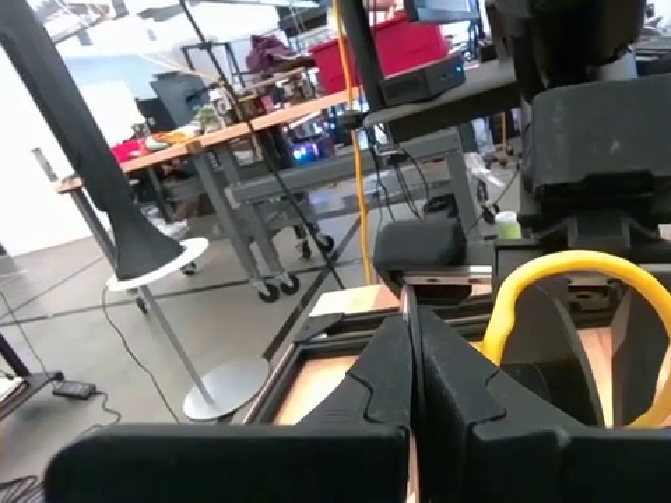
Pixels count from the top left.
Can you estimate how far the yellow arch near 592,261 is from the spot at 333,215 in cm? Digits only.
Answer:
234
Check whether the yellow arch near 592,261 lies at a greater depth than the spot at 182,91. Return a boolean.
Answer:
False
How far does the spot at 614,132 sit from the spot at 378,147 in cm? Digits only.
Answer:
79
